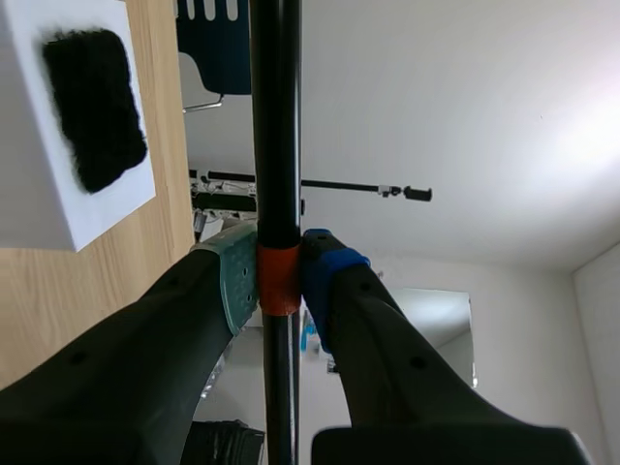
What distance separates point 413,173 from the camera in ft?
6.037

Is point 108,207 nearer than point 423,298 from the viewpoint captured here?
Yes

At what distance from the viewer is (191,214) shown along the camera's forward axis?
2.041 feet

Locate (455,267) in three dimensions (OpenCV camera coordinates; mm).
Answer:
(1005, 272, 2725)

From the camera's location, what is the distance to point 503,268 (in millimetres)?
2695

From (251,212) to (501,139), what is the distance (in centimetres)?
121.8

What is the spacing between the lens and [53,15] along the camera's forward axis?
0.207m

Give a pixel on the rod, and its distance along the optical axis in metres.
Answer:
[276, 116], 0.099 metres

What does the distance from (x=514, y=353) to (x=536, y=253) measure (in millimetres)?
671

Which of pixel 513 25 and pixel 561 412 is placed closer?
pixel 513 25

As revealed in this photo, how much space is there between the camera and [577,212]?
1.986m

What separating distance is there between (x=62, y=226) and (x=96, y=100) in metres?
0.081

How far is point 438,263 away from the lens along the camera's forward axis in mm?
2818

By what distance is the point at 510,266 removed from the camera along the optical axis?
2680 millimetres

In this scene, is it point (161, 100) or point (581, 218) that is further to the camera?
point (581, 218)

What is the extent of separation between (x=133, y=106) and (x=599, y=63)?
1.505 metres

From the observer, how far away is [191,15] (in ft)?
3.037

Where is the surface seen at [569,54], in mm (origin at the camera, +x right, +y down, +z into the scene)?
(820, -569, 1212)
